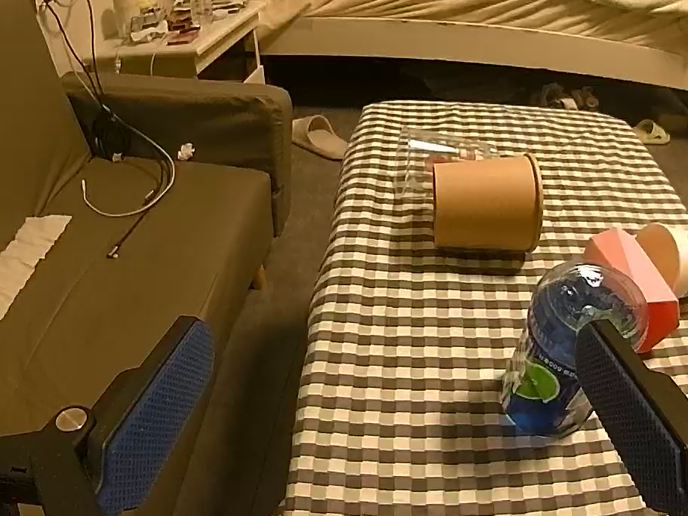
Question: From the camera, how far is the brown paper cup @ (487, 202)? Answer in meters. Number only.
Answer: 0.368

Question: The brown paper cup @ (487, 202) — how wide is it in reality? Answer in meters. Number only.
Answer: 0.089

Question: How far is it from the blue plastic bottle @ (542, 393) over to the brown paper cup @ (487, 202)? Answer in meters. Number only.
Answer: 0.166

